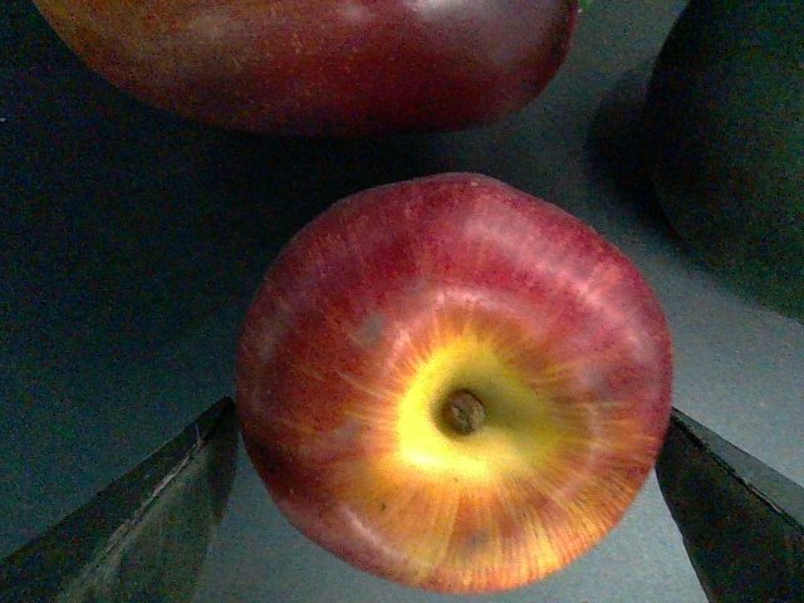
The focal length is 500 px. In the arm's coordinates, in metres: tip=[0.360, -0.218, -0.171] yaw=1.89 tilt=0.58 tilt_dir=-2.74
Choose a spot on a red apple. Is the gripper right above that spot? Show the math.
Red apple: at (452, 378)
Where the gripper would land: (441, 419)
Offset right in the image ≈ 0.000 m
Offset up in the image ≈ 0.010 m
Image right, in the arm's axes = (cos(yaw), sin(yaw)) = (cos(1.89), sin(1.89)) = (-0.314, 0.949)
Image up, in the arm's axes = (-sin(yaw), cos(yaw)) = (-0.949, -0.314)
Move = offset right · image right + offset up · image up = 0.000 · (-0.314, 0.949) + 0.010 · (-0.949, -0.314) = (-0.009, -0.003) m
Target = tip + move = (0.360, -0.218) + (-0.009, -0.003) = (0.351, -0.221) m
Distance to move = √((-0.009)² + (-0.003)²) = 0.009 m
Lined up (within 0.02 m)? 0.009 < 0.02, so yes
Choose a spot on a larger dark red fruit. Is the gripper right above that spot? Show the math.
Larger dark red fruit: at (315, 64)
Where the gripper would land: (441, 419)
Offset right in the image ≈ -0.023 m
Offset up in the image ≈ 0.062 m
Image right, in the arm's axes = (cos(yaw), sin(yaw)) = (cos(1.89), sin(1.89)) = (-0.314, 0.949)
Image up, in the arm's axes = (-sin(yaw), cos(yaw)) = (-0.949, -0.314)
Move = offset right · image right + offset up · image up = -0.023 · (-0.314, 0.949) + 0.062 · (-0.949, -0.314) = (-0.052, -0.041) m
Target = tip + move = (0.360, -0.218) + (-0.052, -0.041) = (0.308, -0.259) m
Distance to move = √((-0.052)² + (-0.041)²) = 0.066 m
Lined up (within 0.02 m)? 0.066 ≥ 0.02, so no
